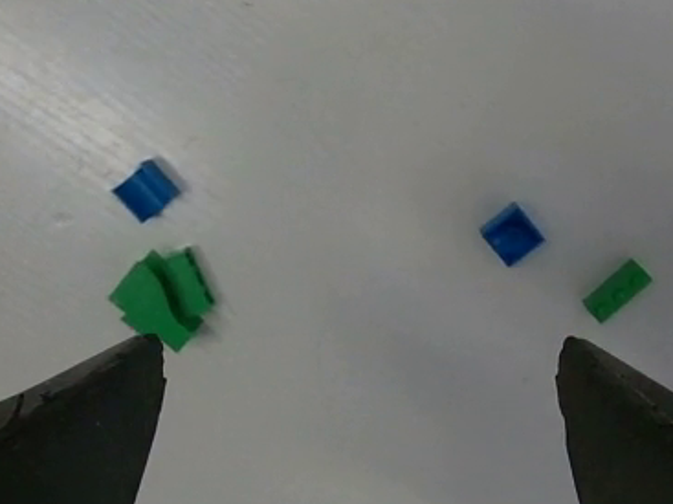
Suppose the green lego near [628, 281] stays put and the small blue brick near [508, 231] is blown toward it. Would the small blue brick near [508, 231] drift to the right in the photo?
yes
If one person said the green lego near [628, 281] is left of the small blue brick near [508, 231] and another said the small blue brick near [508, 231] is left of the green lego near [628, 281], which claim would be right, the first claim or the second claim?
the second claim
